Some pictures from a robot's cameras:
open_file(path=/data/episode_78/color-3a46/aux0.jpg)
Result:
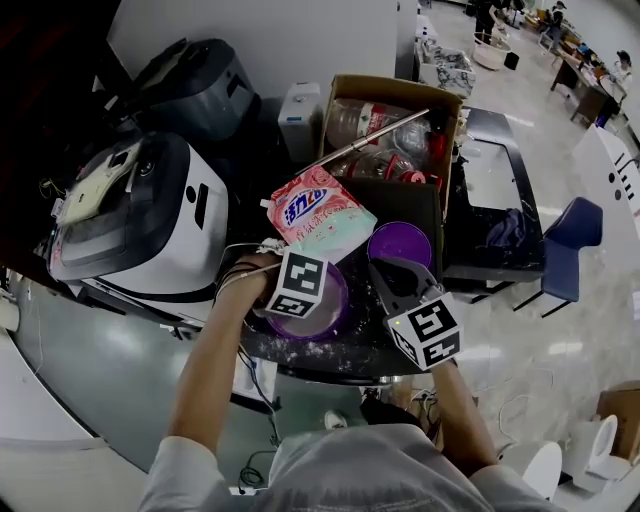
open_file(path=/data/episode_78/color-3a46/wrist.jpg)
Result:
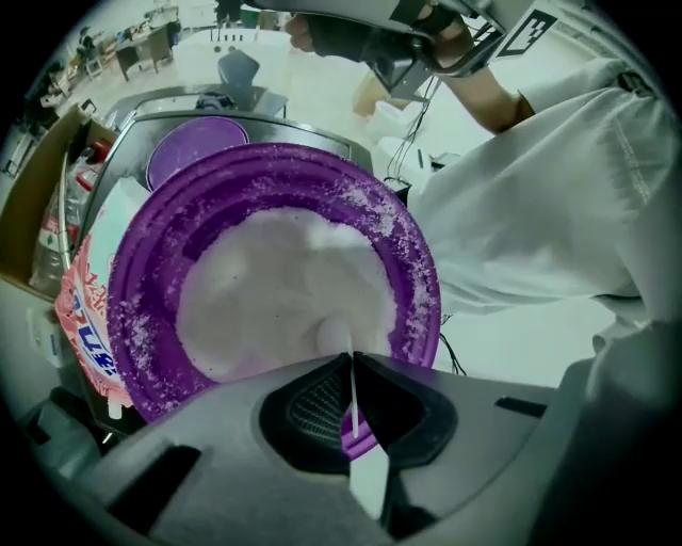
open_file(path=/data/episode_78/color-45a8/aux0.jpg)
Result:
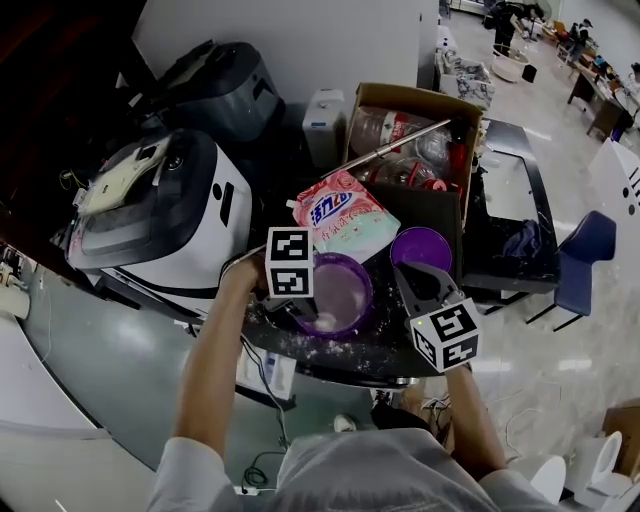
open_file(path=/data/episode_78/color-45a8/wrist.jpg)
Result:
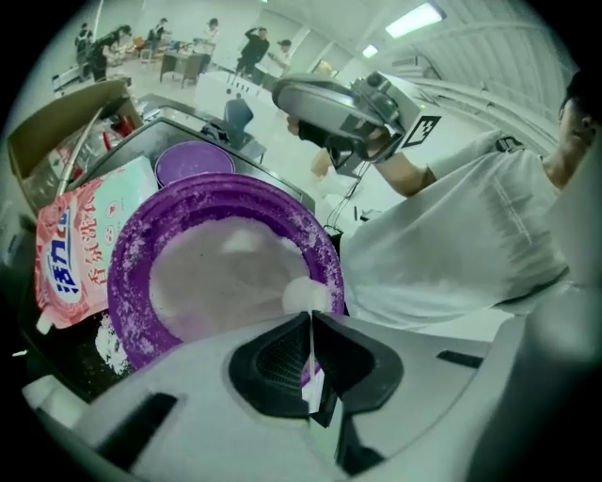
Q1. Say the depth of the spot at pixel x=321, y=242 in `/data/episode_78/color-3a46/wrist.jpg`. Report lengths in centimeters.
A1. Roughly 12.1 cm from the viewpoint.

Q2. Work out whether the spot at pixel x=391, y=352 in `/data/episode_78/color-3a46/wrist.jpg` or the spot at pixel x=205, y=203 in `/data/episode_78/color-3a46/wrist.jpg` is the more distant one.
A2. The spot at pixel x=391, y=352 in `/data/episode_78/color-3a46/wrist.jpg` lies farther out.

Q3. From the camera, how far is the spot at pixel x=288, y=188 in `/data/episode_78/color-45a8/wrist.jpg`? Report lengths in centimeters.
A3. Maybe 37.4 cm.

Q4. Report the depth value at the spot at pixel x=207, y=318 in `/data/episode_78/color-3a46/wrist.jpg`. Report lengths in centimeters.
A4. It's about 9.4 cm away.

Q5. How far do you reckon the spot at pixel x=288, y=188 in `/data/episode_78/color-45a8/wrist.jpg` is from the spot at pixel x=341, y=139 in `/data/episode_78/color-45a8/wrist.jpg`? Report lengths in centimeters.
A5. Best guess: 23.1 cm.

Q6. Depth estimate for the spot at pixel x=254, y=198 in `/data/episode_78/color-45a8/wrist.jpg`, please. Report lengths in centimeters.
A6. About 12.8 cm from the camera.

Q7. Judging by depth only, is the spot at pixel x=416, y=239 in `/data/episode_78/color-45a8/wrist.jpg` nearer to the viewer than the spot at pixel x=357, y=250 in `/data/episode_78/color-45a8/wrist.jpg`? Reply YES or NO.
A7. YES

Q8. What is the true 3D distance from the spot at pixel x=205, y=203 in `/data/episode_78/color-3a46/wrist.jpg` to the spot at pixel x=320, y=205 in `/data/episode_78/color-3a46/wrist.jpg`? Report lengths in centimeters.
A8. My estimate is 6.8 cm.

